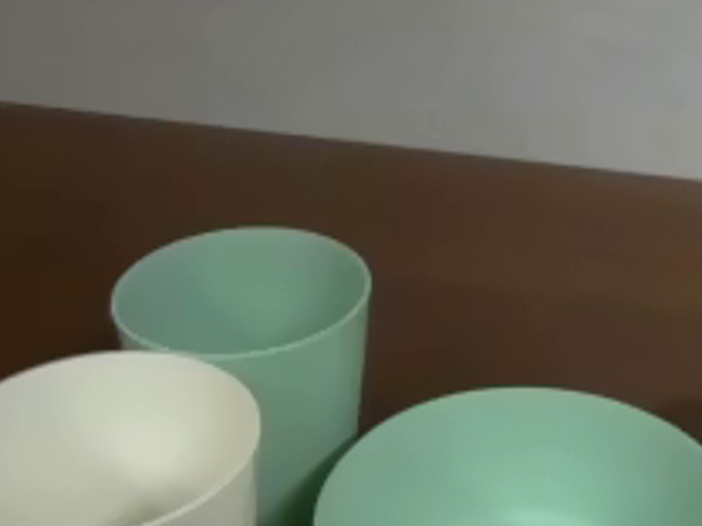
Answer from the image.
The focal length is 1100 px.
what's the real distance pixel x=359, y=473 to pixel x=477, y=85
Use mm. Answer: 353
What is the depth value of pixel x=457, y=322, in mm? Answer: 486
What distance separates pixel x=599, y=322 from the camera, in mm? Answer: 479
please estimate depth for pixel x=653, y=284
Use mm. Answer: 507
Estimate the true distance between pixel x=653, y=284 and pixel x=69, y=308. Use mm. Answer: 265
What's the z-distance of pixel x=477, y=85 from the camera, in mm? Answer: 631
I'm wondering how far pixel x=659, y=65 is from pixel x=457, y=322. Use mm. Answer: 209
